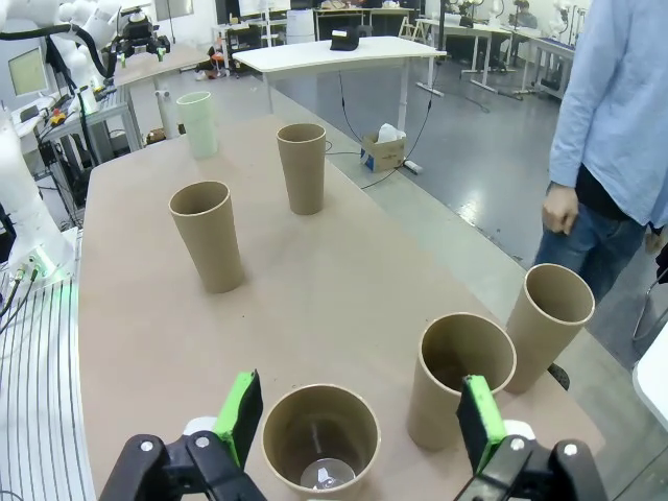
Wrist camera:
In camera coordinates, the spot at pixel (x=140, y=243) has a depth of 67.6 cm.
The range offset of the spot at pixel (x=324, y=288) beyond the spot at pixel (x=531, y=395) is 15.4 cm.
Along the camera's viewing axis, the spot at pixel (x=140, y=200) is 79.2 cm out.
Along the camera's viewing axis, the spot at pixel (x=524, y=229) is 214.4 cm out.
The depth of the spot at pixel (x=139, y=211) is 75.7 cm.
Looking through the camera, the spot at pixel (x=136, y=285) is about 59.2 cm away.
